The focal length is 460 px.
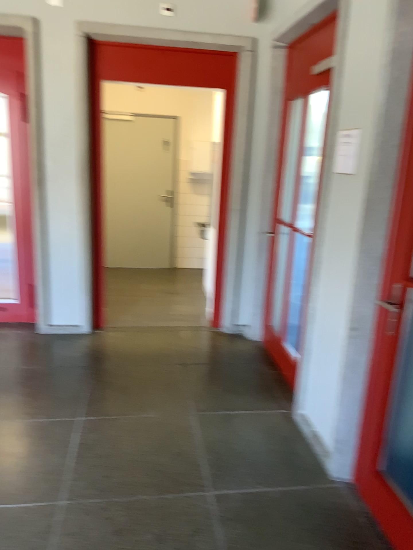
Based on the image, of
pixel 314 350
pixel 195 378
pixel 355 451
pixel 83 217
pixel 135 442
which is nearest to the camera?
pixel 355 451

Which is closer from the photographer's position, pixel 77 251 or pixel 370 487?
pixel 370 487

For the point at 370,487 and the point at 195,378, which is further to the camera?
the point at 195,378

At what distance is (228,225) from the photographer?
13.2ft

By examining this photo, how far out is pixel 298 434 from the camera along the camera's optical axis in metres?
2.65

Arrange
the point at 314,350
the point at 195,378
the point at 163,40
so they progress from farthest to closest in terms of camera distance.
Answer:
the point at 163,40 > the point at 195,378 > the point at 314,350

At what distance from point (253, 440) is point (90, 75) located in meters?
2.95

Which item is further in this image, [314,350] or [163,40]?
[163,40]

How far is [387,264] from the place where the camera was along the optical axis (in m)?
1.91

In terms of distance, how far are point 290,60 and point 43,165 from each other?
2.07 meters

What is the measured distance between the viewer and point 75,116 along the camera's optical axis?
3.57 m

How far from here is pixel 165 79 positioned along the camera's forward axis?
144 inches

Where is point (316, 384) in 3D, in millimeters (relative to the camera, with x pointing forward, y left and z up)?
(2621, -635, -665)

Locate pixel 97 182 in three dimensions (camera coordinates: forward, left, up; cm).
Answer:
(382, 91, 72)

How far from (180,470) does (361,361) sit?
1.05 meters

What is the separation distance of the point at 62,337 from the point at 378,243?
282cm

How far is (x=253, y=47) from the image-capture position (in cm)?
362

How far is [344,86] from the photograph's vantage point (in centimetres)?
232

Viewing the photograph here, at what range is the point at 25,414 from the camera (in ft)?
8.91

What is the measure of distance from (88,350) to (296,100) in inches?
96.2

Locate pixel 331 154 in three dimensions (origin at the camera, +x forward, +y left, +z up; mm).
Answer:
(2455, -675, 615)

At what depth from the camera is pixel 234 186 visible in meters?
3.93

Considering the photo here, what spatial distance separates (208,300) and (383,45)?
10.1 ft
